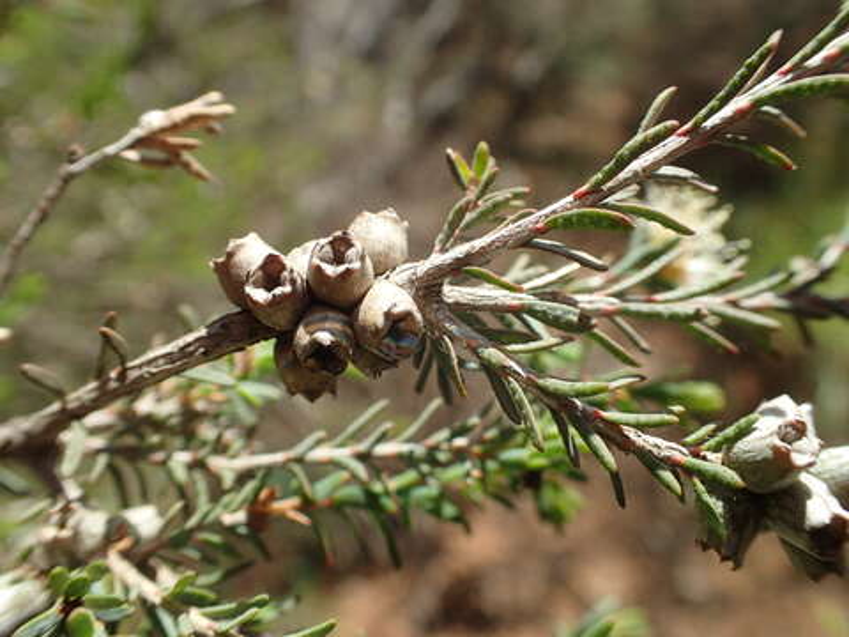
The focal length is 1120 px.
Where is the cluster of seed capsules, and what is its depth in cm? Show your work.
Position in the image: (328, 301)
Edges: (220, 282), (420, 315)
Span in pixels = sqrt((420 - 220)**2 + (315 - 282)**2) = 203 px
True span ~ 1.0 cm
Distance from the camera = focal length * true span / span in pixels = 1120 * 1.0 / 203 = 5.5 cm
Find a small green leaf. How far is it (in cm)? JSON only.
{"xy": [738, 80], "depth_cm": 5.6}
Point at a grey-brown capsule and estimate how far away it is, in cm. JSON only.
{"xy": [775, 446], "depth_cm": 5.4}
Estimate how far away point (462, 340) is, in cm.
6.0
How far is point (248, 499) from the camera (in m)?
0.074
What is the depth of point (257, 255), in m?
0.058
